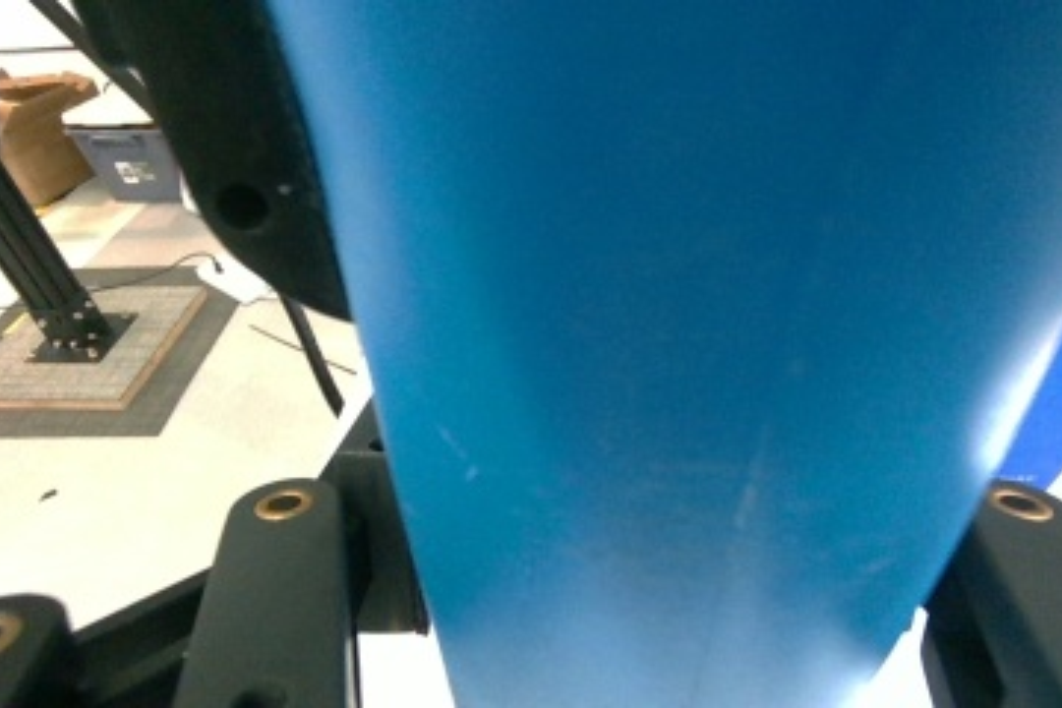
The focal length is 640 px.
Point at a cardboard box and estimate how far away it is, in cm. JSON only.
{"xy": [45, 166], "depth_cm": 216.1}
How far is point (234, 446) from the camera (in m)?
1.315
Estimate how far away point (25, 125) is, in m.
2.079
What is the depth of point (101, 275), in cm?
183.7
